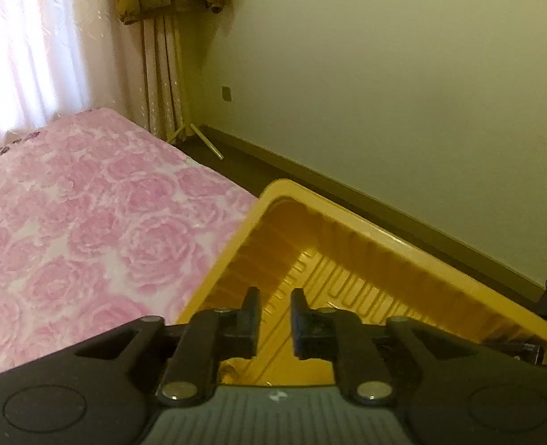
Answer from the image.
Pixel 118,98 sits 62.8 in from the camera.
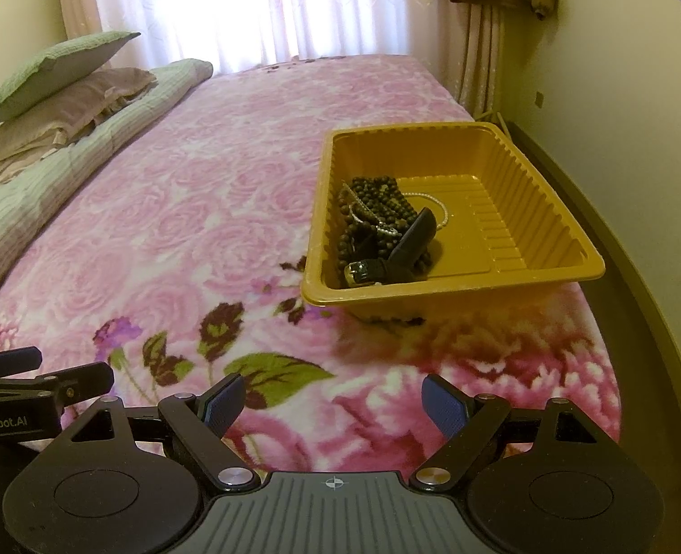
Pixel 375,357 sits 9.2 in from the camera.
